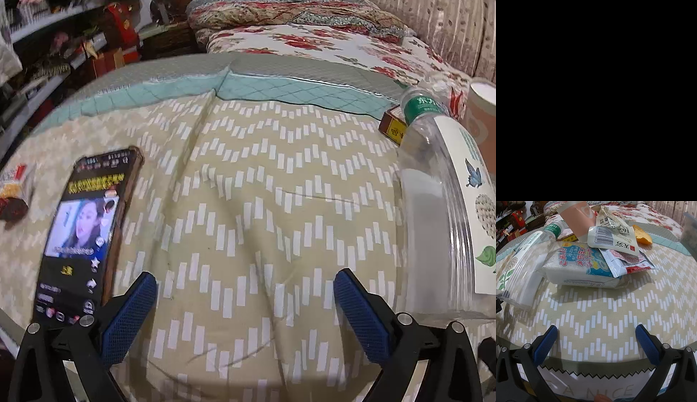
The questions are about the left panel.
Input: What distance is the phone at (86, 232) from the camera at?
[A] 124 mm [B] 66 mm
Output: [A]
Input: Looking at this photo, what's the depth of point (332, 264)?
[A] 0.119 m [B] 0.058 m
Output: [A]
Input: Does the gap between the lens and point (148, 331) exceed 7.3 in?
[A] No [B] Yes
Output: [A]
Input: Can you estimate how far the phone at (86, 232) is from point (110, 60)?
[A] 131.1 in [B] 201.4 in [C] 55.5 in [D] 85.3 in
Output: [C]
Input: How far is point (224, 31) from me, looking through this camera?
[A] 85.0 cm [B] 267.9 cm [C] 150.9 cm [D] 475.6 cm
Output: [A]
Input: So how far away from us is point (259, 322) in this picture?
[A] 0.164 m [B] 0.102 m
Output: [B]
